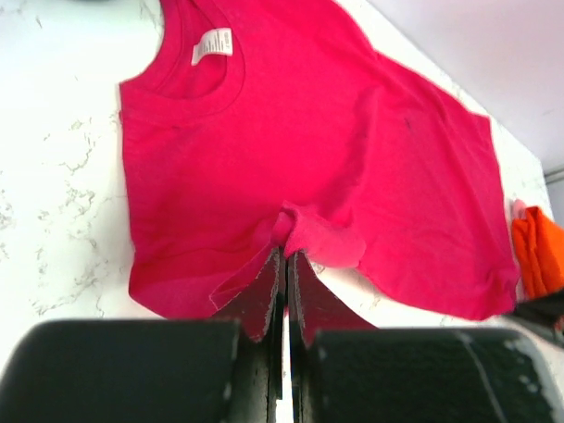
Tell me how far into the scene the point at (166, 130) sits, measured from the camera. The camera is separated from the point at (166, 130) by 29.3 cm.
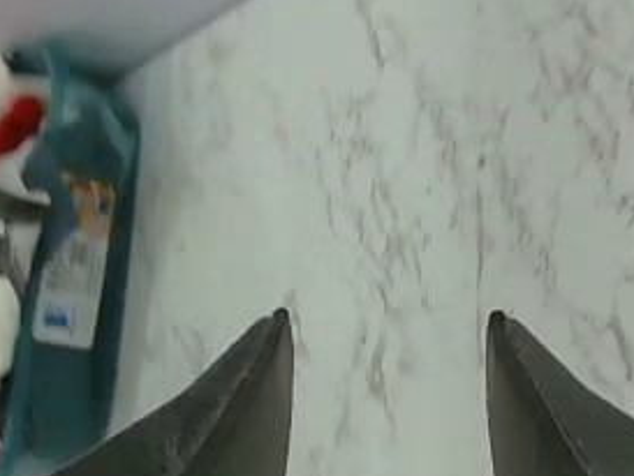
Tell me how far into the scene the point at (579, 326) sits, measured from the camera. The camera is separated from the point at (579, 326) by 36.6 cm.
